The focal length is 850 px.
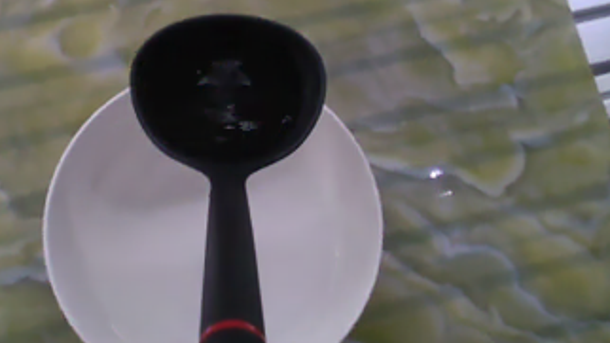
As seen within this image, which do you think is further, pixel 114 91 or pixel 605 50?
pixel 605 50

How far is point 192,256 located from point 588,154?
27.5cm

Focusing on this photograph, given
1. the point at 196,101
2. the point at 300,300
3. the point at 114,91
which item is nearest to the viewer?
the point at 196,101

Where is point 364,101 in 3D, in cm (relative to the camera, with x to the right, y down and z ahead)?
(4.0, -4.7, 57.4)

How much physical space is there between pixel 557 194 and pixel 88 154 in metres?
0.310

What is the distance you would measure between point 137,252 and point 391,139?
18.3 cm

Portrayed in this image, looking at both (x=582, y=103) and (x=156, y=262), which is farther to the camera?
(x=582, y=103)

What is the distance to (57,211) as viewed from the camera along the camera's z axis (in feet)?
1.497

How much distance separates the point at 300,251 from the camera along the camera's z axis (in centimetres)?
52.6

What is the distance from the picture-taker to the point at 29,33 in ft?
1.794

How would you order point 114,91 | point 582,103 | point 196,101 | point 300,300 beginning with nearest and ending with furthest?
1. point 196,101
2. point 300,300
3. point 114,91
4. point 582,103

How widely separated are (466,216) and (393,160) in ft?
0.197

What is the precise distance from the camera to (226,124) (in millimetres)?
275

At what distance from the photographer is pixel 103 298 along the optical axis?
47.6cm

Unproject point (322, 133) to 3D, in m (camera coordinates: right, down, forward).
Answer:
(0.010, -0.022, 0.495)

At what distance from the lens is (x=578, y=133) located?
1.948ft

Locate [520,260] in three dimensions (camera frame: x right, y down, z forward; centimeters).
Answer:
(13.9, 5.7, 56.9)

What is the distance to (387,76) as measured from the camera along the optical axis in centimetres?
58.0

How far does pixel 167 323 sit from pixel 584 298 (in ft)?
0.882

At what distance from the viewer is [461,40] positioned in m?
0.594

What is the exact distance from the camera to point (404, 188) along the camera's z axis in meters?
0.566

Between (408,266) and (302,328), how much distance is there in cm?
9.6

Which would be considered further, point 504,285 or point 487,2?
point 487,2
